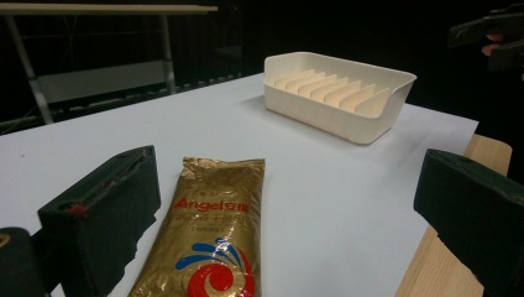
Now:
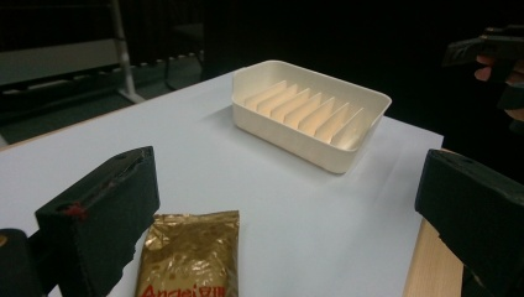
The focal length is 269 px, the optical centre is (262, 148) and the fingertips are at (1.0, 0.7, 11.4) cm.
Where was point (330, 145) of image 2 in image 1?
[353, 113]
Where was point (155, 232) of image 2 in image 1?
[190, 168]
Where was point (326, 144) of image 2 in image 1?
[350, 112]
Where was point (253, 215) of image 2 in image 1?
[279, 172]
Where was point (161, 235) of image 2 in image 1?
[195, 172]
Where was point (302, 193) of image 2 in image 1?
[326, 157]
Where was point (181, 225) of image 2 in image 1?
[212, 168]
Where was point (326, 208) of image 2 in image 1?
[350, 169]
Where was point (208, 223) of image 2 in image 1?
[236, 167]
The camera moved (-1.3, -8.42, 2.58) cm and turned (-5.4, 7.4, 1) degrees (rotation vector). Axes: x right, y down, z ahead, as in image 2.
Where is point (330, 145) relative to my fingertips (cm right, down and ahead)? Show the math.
Same point in image 1: (353, 113)
Lens distortion: small
Without the rotation = (353, 113) rotated by (5.4, -7.4, -1) degrees = (316, 87)
Parallax in y = 87 − 145 = -58 px
Pixels from centre = 87 − 148 = -61 px
Depth = (focal length × move down − pixels from centre × move ahead) / parallax = (269 × (-8.42) − (-61) × 2.58) / (-58) = (-2264.98 − (-157.38)) / (-58) = -2107.6 / (-58) = 36.3 cm
Right of the camera = (x − centre x) × depth / focal length = (330 − 262) × 36.3 / 269 = 9.2 cm
Down from the camera = (y − centre y) × depth / focal length = (145 − 148) × 36.3 / 269 = -0.4 cm
From the fingertips = (right, down, depth) − fingertips = (9.2, -0.4, 36.3) − (1.0, 0.7, 11.4) = (8.2, -1.1, 24.9) cm
Between the fingers? no
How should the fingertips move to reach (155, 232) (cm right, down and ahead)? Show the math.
Same point in image 1: (190, 168)
Lens distortion: small
Without the rotation = (190, 168) rotated by (5.4, -7.4, -1) degrees = (152, 145)
Parallax in y = 145 − 232 = -87 px
Pixels from centre = 145 − 148 = -3 px
Depth = (focal length × move down − pixels from centre × move ahead) / parallax = (269 × (-8.42) − (-3) × 2.58) / (-87) = (-2264.98 − (-7.74)) / (-87) = -2257.24 / (-87) = 25.9 cm
Right of the camera = (x − centre x) × depth / focal length = (155 − 262) × 25.9 / 269 = -10.3 cm
Down from the camera = (y − centre y) × depth / focal length = (232 − 148) × 25.9 / 269 = 8.1 cm
From the fingertips = (right, down, depth) − fingertips = (-10.3, 8.1, 25.9) − (1.0, 0.7, 11.4) = (-11.3, 7.4, 14.5) cm
Between the fingers? no
